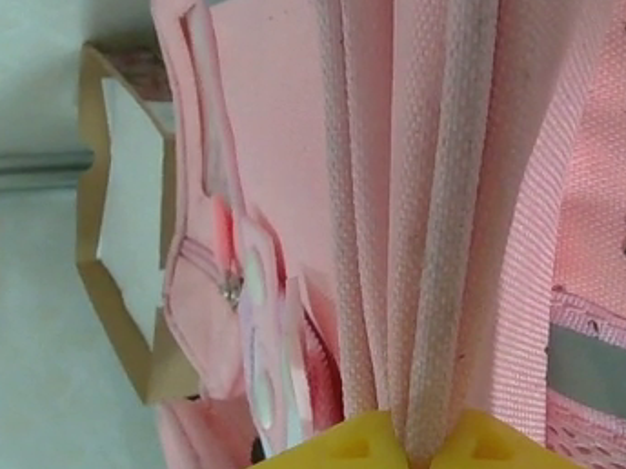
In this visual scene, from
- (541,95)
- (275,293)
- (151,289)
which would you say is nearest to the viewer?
(541,95)

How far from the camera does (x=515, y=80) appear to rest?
0.244 ft

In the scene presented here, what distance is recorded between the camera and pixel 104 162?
0.656 meters

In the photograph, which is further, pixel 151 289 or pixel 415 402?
pixel 151 289

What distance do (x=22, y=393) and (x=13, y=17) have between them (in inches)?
14.06

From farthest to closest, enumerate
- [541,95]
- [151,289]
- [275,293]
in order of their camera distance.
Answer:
[151,289] > [275,293] > [541,95]

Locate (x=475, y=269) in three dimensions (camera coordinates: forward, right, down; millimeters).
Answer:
(80, 18, 4)

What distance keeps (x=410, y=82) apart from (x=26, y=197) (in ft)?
2.531

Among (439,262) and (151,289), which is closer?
(439,262)

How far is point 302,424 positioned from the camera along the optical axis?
6.27 inches

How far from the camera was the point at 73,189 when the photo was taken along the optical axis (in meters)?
0.808

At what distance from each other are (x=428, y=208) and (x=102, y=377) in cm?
72.8

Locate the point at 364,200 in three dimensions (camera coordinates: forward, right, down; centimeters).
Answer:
(8.8, 0.6, -0.4)

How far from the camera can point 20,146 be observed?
750 mm

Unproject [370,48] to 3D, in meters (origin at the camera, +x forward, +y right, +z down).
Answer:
(0.087, 0.007, -0.023)

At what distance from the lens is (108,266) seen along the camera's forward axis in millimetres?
692

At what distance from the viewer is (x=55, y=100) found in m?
0.679

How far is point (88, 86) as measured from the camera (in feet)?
2.089

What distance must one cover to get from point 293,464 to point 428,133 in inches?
1.51

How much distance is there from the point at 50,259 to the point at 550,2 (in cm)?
76.3

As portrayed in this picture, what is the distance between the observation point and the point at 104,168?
2.161 feet
